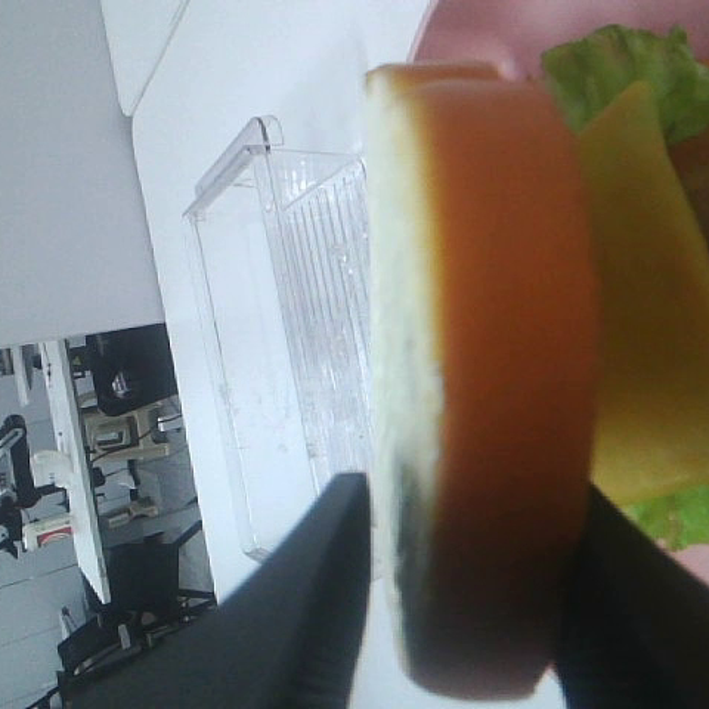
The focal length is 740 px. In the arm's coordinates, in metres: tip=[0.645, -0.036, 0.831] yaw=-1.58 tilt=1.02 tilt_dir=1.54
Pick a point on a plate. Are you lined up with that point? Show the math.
Plate: at (505, 33)
Going straight down, the gripper lands at: (671, 435)
Offset right in the image: about -0.092 m
Offset up in the image: about 0.078 m
Image right, in the arm's axes = (cos(yaw), sin(yaw)) = (cos(-1.58), sin(-1.58)) = (-0.009, -1.000)
Image up, in the arm's axes = (-sin(yaw), cos(yaw)) = (1.000, -0.009)
Move = offset right * image right + offset up * image up = -0.092 * (-0.009, -1.000) + 0.078 * (1.000, -0.009) = (0.079, 0.091) m
New position = tip + move = (0.645, -0.036) + (0.079, 0.091) = (0.724, 0.055) m
Length of the move = sqrt(0.079^2 + 0.091^2) = 0.121 m
Lined up (within 0.02 m)? 0.121 >= 0.02, so no
